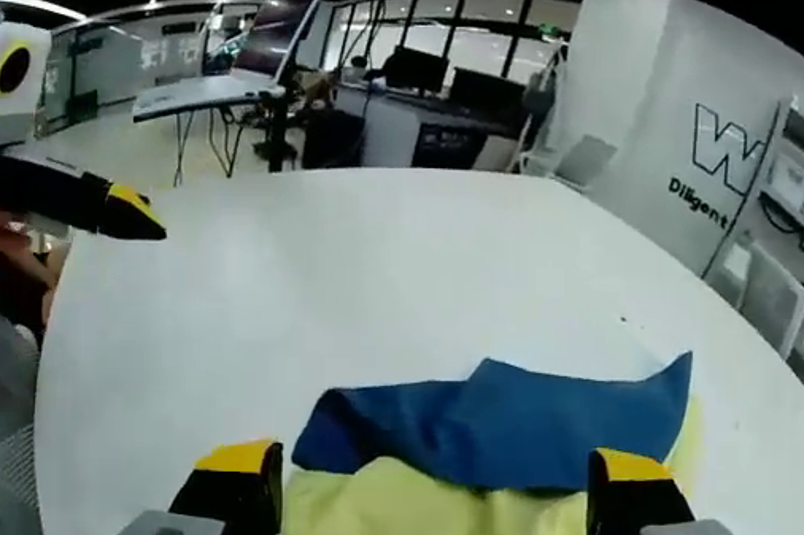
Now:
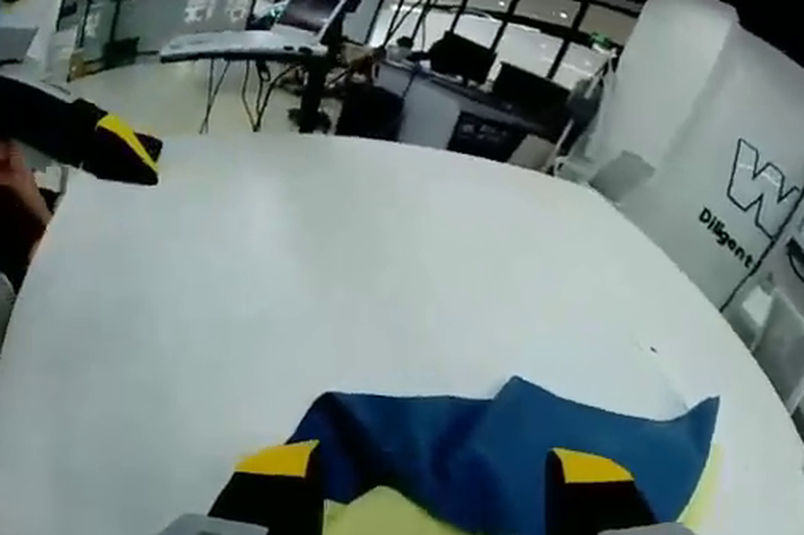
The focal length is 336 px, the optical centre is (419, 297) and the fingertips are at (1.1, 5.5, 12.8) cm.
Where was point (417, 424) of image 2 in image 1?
[406, 406]
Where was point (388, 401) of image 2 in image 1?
[381, 390]
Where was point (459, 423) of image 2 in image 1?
[441, 401]
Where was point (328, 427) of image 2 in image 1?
[331, 417]
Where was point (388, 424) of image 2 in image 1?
[383, 408]
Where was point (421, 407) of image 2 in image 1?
[409, 392]
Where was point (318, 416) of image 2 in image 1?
[324, 409]
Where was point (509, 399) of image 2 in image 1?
[481, 378]
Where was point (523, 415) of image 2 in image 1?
[497, 389]
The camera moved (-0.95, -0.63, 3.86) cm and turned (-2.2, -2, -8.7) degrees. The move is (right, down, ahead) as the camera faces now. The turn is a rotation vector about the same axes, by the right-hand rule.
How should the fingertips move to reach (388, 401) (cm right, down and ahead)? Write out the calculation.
Same point in image 1: (381, 390)
Lens distortion: small
With the camera's turn undone = (381, 390) rotated by (2.2, 2, 8.7) degrees = (381, 370)
Disparity in y = 370 - 401 = -31 px
Pixels from centre = 370 - 297 = 73 px
Depth = (focal length * move down - pixels from centre * move ahead) / disparity = (336 * (-0.63) - 73 * 3.86) / (-31) = (-211.68 - 281.78) / (-31) = -493.46 / (-31) = 15.9 cm
Right of the camera ≈ -1.5 cm
Down from the camera ≈ 5.2 cm
Offset = (right, down, depth) - fingertips = (-1.5, 5.2, 15.9) - (1.1, 5.5, 12.8) = (-2.6, -0.3, 3.1) cm
Would the fingertips close on that exact spot? no
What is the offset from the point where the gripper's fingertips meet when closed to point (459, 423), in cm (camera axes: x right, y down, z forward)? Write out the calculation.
Same point in image 1: (441, 401)
Lens distortion: small
With the camera's turn undone = (441, 401) rotated by (2.2, 2, 8.7) degrees = (438, 390)
Disparity in y = 390 - 423 = -33 px
Pixels from centre = 390 - 297 = 93 px
Depth = (focal length * move down - pixels from centre * move ahead) / disparity = (336 * (-0.63) - 93 * 3.86) / (-33) = (-211.68 - 358.98) / (-33) = -570.66 / (-33) = 17.3 cm
Right of the camera ≈ 2.2 cm
Down from the camera ≈ 6.9 cm
Offset = (right, down, depth) - fingertips = (2.2, 6.9, 17.3) - (1.1, 5.5, 12.8) = (1.1, 1.4, 4.5) cm
Would the fingertips close on that exact spot? no
